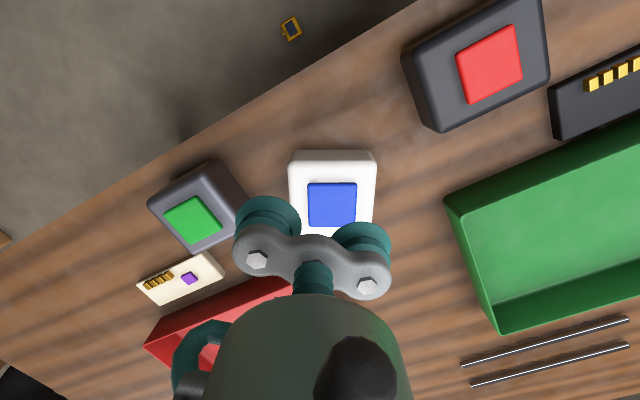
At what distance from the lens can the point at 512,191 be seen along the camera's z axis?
0.267 m

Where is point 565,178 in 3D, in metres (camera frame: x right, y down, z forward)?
(0.289, -0.025, 0.306)

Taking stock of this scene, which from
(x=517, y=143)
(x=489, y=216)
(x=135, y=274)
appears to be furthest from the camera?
(x=135, y=274)

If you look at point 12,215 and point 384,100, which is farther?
point 12,215

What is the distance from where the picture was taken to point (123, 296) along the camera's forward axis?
399 millimetres

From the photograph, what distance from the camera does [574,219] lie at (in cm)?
33.1

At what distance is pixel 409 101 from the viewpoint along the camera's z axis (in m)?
0.271

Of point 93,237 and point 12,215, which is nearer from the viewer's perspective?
point 93,237

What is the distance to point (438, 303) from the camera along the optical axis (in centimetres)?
40.2

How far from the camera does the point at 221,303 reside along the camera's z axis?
1.185 ft

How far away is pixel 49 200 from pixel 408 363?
1618 mm

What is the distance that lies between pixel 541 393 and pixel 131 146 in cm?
148.1

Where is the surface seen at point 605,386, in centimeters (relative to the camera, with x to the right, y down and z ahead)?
(54.8, 35.8, 49.9)

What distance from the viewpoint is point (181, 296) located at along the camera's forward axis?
0.378m

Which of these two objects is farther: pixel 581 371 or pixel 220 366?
pixel 581 371

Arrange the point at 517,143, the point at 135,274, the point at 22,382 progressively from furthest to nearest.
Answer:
1. the point at 22,382
2. the point at 135,274
3. the point at 517,143

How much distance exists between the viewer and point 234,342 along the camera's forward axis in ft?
0.197

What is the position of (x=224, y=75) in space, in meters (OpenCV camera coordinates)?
(-0.355, -0.463, 0.966)

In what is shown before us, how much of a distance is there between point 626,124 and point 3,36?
1.644 meters

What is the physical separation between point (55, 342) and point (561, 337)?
845 mm

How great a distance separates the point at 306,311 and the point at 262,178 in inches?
10.39

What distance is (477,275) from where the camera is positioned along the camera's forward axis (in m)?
0.317

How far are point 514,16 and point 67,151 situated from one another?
4.967 feet
